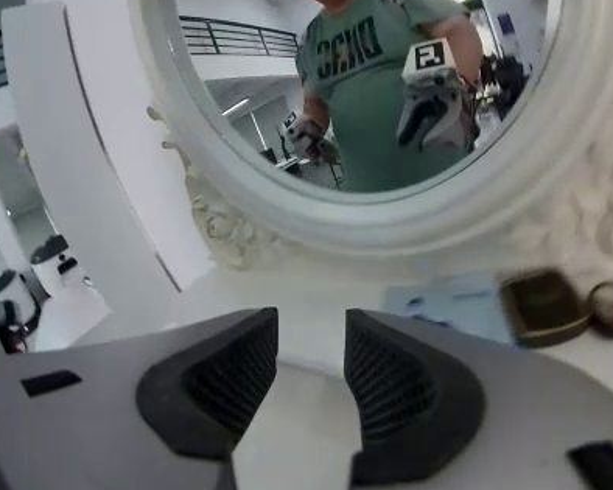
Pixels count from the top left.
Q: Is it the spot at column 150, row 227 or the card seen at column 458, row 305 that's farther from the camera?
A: The spot at column 150, row 227
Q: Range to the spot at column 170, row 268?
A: About 82cm
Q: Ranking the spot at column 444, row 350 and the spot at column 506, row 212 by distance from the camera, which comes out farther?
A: The spot at column 506, row 212
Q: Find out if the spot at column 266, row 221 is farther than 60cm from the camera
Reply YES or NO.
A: NO
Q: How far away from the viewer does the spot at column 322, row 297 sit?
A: About 29cm
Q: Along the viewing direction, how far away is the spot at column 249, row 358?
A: About 10cm
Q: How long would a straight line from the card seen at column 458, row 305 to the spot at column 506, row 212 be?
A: About 10cm
